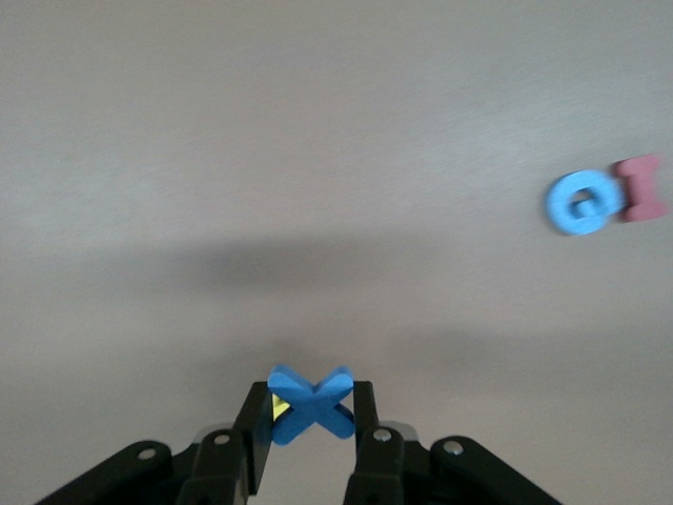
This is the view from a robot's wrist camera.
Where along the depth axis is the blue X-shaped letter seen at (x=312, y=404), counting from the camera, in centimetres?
14.8 cm

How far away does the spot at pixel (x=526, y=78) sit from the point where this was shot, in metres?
0.204 m

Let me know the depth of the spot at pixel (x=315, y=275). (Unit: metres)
0.228 m

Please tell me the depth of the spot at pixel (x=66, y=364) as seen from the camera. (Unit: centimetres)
25.2 cm

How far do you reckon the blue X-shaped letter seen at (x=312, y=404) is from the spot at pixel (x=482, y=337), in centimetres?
11.5 cm

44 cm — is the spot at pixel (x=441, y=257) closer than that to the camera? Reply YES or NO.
YES

